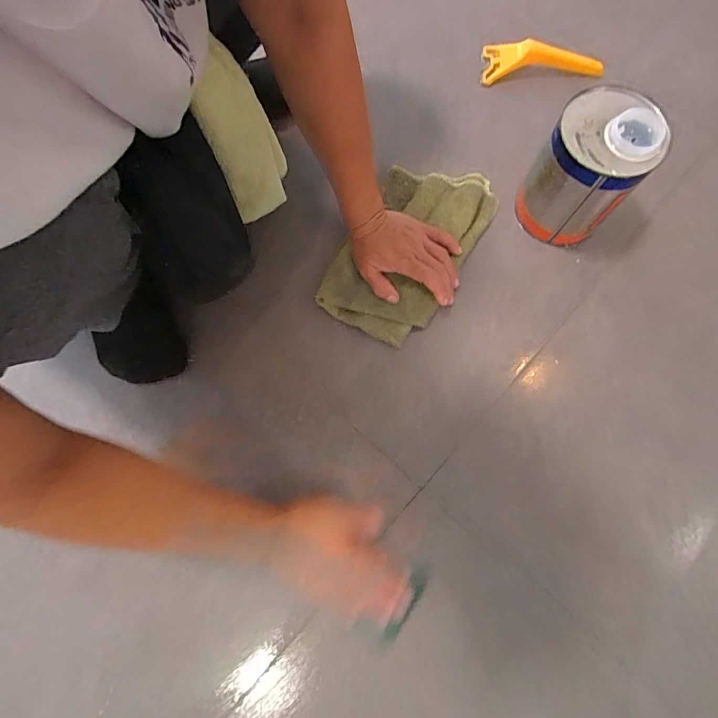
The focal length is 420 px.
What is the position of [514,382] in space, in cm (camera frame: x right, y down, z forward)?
(16.9, 2.6, 45.6)

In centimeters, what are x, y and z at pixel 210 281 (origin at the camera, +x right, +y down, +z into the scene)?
(-16.3, -8.6, 46.0)

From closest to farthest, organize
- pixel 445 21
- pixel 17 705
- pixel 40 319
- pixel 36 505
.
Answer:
1. pixel 40 319
2. pixel 36 505
3. pixel 17 705
4. pixel 445 21

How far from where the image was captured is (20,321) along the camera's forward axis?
0.623 ft

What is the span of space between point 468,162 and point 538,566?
464 millimetres

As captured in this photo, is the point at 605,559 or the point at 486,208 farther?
the point at 486,208

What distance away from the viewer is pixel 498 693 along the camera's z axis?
0.39 metres

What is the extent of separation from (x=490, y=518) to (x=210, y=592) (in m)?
0.29

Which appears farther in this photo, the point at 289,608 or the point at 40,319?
the point at 289,608

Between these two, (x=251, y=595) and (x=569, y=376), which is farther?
(x=569, y=376)

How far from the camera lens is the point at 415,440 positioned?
44.4cm

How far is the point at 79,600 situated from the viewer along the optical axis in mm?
402

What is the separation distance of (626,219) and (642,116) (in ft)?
0.47

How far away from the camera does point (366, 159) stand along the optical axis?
405mm

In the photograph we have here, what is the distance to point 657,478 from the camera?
421 mm

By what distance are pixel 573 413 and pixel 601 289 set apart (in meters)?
0.14

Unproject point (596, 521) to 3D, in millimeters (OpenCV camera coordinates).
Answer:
(238, 164, 420)

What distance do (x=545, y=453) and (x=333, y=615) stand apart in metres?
0.27

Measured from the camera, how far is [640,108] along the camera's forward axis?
1.239ft

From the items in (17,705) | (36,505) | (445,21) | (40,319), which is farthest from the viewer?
(445,21)

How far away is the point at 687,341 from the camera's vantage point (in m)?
0.45

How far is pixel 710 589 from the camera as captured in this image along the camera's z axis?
1.306 ft
